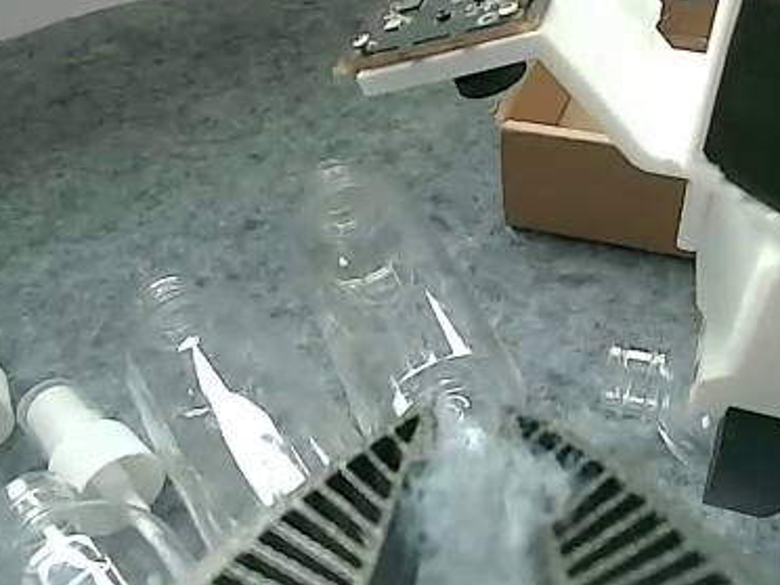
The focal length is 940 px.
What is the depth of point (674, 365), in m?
0.271
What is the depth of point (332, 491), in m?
0.111
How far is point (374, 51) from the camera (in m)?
0.167
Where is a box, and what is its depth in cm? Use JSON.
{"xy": [569, 185], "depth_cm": 29.6}
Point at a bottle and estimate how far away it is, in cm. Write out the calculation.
Position in the image: (412, 338)
Endpoints: (322, 329), (457, 275)
Span in pixels = √((457 - 322)² + (329 - 275)²) = 145 px
True span ≈ 4.6 cm
Distance = focal length × true span / span in pixels = 940 × 4.6 / 145 = 29.8 cm
